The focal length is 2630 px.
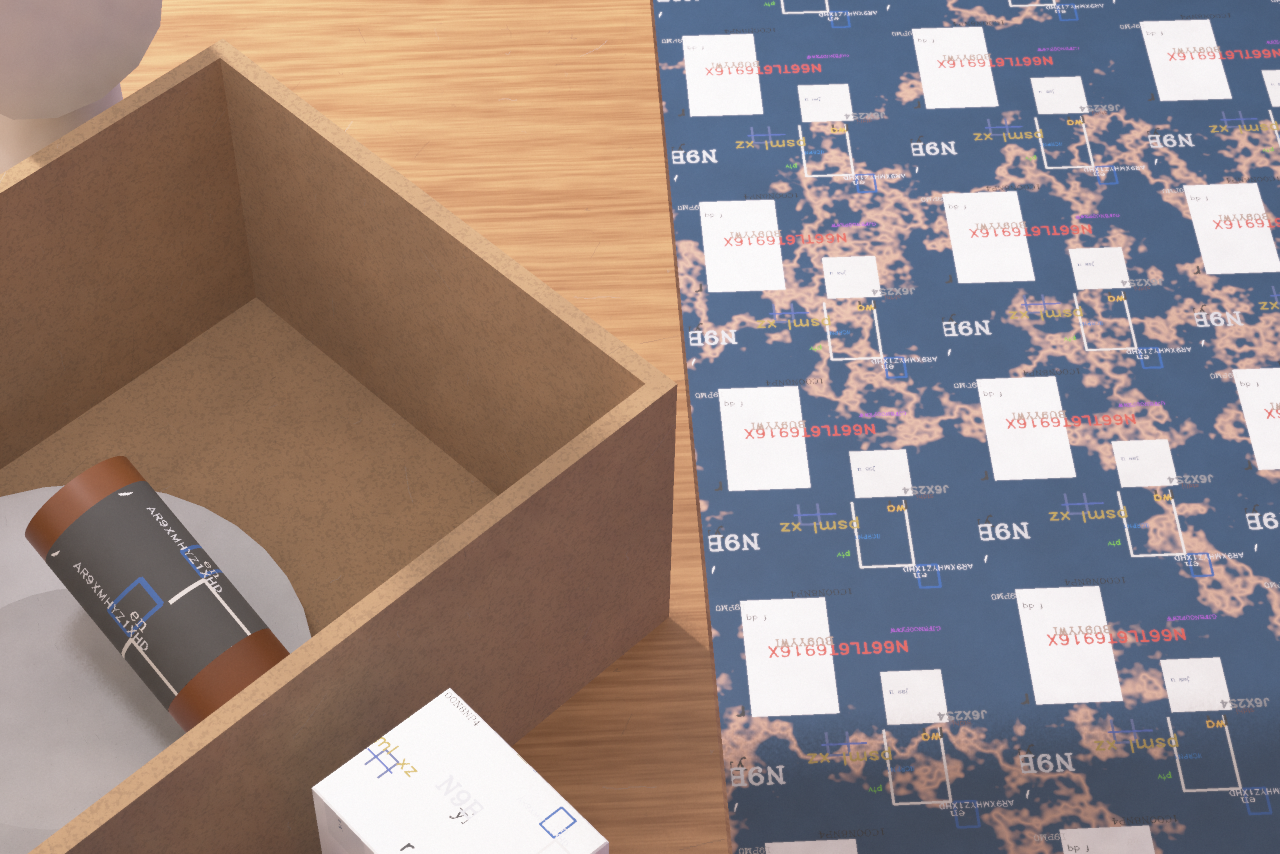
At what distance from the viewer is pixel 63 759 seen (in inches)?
46.37

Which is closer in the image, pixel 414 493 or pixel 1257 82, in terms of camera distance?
pixel 414 493

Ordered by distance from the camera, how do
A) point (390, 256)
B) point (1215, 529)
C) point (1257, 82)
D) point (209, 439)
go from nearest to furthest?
point (390, 256) < point (209, 439) < point (1215, 529) < point (1257, 82)

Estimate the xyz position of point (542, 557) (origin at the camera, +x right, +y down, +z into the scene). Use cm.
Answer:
(-4.1, 5.5, 110.8)

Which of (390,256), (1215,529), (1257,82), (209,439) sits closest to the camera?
(390,256)

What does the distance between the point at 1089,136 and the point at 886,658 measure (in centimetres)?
60.9

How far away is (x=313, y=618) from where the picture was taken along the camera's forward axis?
1.233m

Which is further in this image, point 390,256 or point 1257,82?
point 1257,82

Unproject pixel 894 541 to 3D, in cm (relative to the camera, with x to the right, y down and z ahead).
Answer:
(20.1, 9.1, 207.8)

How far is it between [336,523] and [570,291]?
0.190m

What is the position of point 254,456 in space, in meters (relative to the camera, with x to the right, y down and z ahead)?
(-0.190, 0.015, 1.294)

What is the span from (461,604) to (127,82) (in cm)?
51.5

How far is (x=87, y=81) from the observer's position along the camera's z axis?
1250mm

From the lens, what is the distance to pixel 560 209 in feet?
4.618

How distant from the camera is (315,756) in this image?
3.481ft

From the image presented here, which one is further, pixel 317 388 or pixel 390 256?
pixel 317 388

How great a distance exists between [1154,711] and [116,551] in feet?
3.465

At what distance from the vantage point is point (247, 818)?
104.9 centimetres

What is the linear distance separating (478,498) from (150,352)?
187mm

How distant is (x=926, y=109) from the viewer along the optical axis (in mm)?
2390

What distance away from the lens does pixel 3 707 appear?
119.5 cm

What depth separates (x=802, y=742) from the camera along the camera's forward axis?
195.9cm

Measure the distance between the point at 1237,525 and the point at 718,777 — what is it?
101.3 cm
